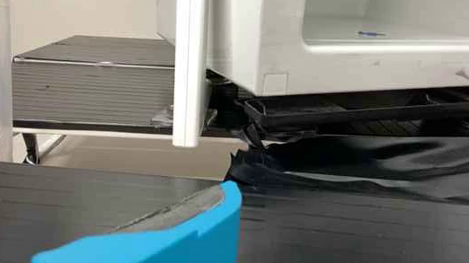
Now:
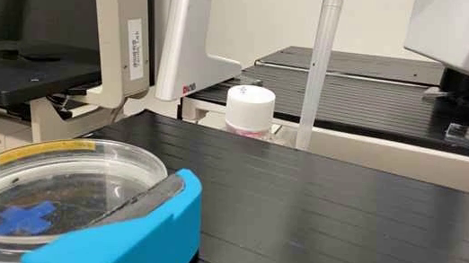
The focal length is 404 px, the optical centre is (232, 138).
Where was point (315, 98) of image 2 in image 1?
[5, 102]
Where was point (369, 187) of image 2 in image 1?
[37, 189]
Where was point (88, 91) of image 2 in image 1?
out of view
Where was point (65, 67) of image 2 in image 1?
out of view
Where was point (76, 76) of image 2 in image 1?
out of view
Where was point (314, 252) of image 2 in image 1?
out of view
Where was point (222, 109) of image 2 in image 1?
out of view
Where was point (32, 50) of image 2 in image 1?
out of view
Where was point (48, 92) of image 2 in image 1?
out of view
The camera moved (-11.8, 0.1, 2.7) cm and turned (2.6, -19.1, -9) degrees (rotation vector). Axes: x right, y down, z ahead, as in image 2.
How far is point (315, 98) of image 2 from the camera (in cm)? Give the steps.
Same point in image 1: (5, 102)
Lens distortion: small
Corrected for the turn = (5, 102) rotated by (-2.6, 19.1, 9) degrees = (165, 102)
Parallax in x = 165 - 315 = -150 px
Pixels from centre = 165 - 232 = -67 px
Depth = (focal length * move right - pixels from centre * move ahead) / parallax = (404 * (-11.8) - (-67) * 2.7) / (-150) = (-4767.2 - (-180.9)) / (-150) = -4586.3 / (-150) = 30.6 cm
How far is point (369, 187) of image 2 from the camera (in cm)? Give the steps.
Same point in image 1: (37, 189)
Lens distortion: small
Corrected for the turn = (37, 189) rotated by (-2.6, 19.1, 9) degrees = (178, 184)
Parallax in x = 178 - 369 = -191 px
Pixels from centre = 178 - 232 = -54 px
Depth = (focal length * move right - pixels from centre * move ahead) / parallax = (404 * (-11.8) - (-54) * 2.7) / (-191) = (-4767.2 - (-145.8)) / (-191) = -4621.4 / (-191) = 24.2 cm
